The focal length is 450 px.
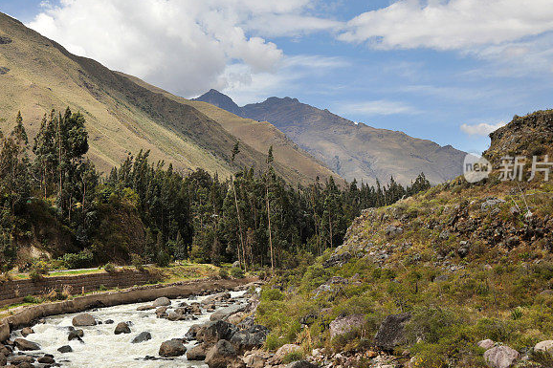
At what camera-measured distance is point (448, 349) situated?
50.6ft

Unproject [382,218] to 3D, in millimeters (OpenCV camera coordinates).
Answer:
(9614, 3110, 40249)

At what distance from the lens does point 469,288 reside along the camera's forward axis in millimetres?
22423

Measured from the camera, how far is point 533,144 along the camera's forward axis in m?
35.2

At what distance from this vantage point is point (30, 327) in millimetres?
31546

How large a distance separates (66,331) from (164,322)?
727 centimetres

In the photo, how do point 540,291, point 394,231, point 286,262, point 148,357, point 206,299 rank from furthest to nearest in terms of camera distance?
point 286,262, point 206,299, point 394,231, point 148,357, point 540,291

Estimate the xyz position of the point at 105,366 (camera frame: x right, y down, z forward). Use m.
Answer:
(-8.88, 9.52, 24.01)

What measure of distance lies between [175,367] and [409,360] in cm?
1242

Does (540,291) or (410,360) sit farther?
(540,291)

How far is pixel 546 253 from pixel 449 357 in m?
11.1

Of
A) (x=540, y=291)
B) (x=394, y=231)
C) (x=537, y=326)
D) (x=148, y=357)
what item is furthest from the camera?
(x=394, y=231)

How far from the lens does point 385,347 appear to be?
1843 cm

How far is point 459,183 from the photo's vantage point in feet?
133

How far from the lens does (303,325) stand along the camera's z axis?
24.7m

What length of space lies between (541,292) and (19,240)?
50090 millimetres

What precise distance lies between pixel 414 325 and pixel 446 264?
418 inches

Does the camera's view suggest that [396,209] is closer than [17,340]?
No

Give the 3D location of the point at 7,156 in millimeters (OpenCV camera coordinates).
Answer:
(-31816, -3326, 53951)

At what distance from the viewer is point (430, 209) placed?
35198 millimetres

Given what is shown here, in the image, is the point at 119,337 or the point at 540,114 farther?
the point at 540,114

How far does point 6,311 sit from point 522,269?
108 ft

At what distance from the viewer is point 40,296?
38542mm
